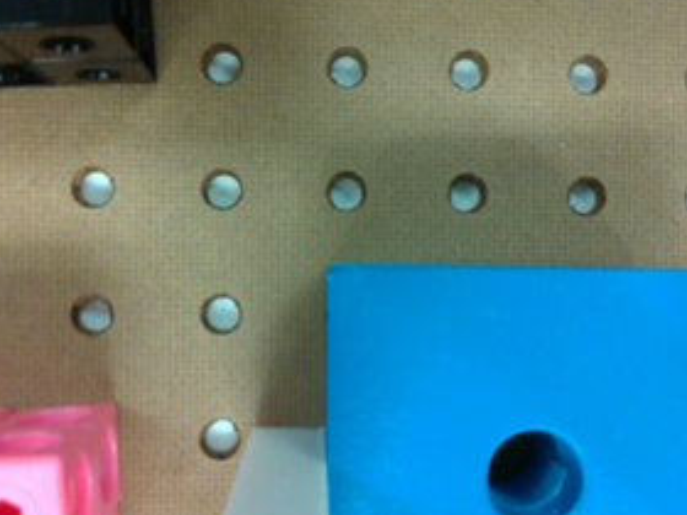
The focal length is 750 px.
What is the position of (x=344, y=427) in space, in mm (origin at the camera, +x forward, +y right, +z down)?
(124, 0, 28)

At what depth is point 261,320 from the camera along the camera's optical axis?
0.503ft

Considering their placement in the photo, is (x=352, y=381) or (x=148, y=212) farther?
(x=148, y=212)

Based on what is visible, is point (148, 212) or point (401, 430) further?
point (148, 212)

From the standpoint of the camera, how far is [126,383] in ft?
0.50

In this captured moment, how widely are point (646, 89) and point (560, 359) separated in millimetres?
68

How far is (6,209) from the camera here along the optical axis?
14.9cm

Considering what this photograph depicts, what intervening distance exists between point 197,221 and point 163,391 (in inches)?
1.37

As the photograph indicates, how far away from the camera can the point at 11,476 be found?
4.40 inches

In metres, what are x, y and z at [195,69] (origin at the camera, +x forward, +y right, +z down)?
(0.152, -0.030, -0.038)

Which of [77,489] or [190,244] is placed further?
[190,244]

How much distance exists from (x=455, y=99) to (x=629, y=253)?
4.9 cm

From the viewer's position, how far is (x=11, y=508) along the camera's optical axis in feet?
0.39

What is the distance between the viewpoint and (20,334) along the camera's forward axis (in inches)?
5.87

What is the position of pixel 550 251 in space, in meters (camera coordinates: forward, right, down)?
(0.158, 0.043, -0.001)

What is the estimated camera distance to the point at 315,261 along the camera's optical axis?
154 mm

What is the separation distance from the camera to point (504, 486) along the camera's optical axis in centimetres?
14.1

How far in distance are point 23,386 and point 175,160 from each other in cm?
5.4

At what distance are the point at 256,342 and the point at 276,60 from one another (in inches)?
2.27

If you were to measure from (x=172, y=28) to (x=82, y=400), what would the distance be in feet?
0.25

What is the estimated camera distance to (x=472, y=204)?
0.16 metres
